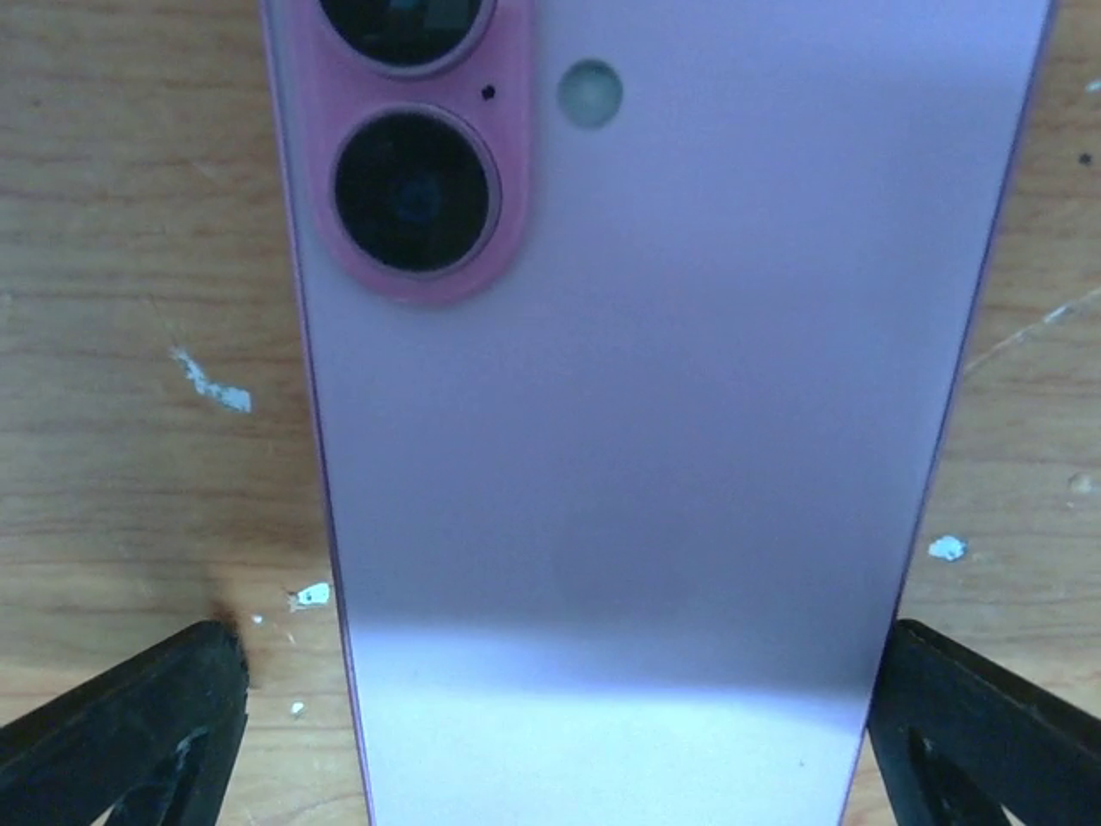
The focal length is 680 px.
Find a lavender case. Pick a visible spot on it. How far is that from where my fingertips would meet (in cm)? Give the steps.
Where the fingertips would meet: at (554, 661), depth: about 9.5 cm
Lavender case: at (628, 448), depth: about 7.6 cm
Forward = object depth - fingertip depth = 7.6 - 9.5 = -1.9 cm
Right of the fingertips: about 0.8 cm
Down from the fingertips: about -3.1 cm
Straight-line distance = sqrt(forward^2 + right^2 + down^2) = sqrt((-1.9)^2 + 0.8^2 + (-3.1)^2) = 3.7 cm
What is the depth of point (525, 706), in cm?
9.2
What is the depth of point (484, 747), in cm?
9.6
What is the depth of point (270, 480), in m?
0.086
